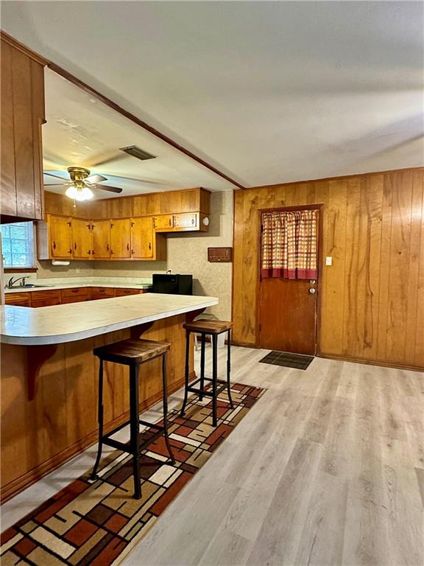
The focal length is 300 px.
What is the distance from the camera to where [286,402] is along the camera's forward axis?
2.93 m

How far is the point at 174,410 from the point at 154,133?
101 inches

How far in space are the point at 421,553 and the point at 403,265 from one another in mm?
3216

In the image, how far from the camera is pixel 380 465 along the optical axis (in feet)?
6.62

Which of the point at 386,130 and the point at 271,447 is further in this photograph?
the point at 386,130

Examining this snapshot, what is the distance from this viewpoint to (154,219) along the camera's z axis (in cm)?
535

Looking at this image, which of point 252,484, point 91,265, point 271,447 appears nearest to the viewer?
point 252,484

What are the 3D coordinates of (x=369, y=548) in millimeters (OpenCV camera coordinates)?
(755, 1268, 1439)

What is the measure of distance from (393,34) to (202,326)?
229 cm

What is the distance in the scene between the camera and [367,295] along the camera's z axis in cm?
406

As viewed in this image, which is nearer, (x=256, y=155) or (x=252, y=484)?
(x=252, y=484)

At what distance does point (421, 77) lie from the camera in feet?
6.40

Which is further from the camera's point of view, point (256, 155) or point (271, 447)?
point (256, 155)

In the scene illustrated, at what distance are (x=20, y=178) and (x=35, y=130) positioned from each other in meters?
0.32

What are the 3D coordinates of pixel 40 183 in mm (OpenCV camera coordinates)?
(-1063, -612, 1862)

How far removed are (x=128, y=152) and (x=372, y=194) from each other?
3.12m

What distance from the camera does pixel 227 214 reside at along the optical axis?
16.4 feet

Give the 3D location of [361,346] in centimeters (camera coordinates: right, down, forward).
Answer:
(205, 87, 412)

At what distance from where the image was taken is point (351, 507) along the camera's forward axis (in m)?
1.67

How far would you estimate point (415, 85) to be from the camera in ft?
6.67

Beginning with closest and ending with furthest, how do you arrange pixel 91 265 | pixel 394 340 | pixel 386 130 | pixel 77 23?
pixel 77 23, pixel 386 130, pixel 394 340, pixel 91 265

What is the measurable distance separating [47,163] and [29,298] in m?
2.18

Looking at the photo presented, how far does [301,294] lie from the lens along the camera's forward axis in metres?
4.45
